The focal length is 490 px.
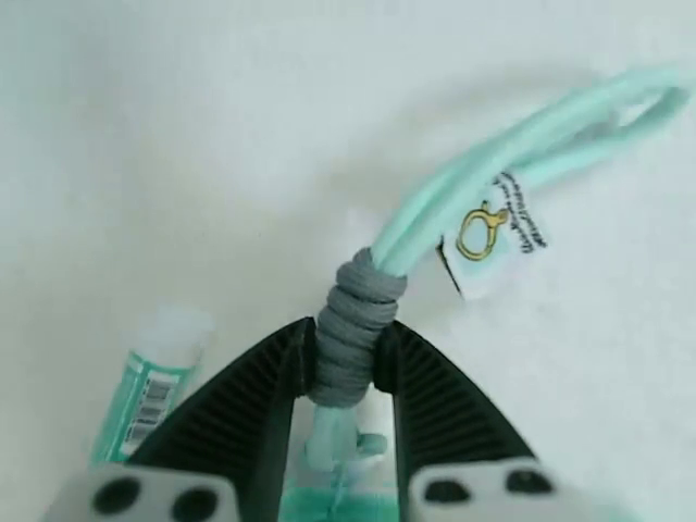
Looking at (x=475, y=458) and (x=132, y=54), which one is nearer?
(x=475, y=458)

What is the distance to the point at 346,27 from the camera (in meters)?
0.16

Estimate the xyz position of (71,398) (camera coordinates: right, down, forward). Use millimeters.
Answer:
(-102, 49, 174)

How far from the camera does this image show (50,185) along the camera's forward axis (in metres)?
0.17

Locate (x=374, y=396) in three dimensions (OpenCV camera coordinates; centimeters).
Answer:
(0.5, 4.4, 16.0)

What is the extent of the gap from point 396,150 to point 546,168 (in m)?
0.04

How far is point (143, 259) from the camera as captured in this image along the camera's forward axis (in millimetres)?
169

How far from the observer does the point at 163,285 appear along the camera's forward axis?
0.17 m

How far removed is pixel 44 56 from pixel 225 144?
0.07 metres

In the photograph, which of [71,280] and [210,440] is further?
[71,280]

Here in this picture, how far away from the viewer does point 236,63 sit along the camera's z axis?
16.1 cm

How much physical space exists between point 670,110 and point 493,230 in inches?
2.60

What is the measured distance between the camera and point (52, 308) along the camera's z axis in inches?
6.83

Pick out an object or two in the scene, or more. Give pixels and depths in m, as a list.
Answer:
- white tag (492, 232): 0.140 m

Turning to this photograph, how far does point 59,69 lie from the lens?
0.554 ft

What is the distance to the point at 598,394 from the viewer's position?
15.2 centimetres
